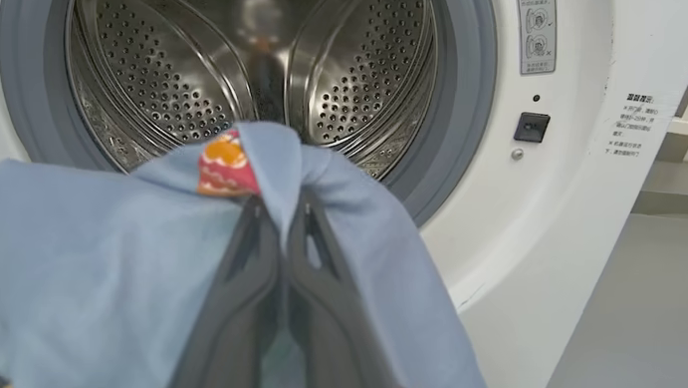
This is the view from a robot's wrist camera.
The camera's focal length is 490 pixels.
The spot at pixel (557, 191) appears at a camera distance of 14.7 inches.
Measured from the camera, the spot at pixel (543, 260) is 15.7 inches away.
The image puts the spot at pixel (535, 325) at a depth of 17.2 inches.
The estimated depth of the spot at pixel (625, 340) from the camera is 34.8 inches.
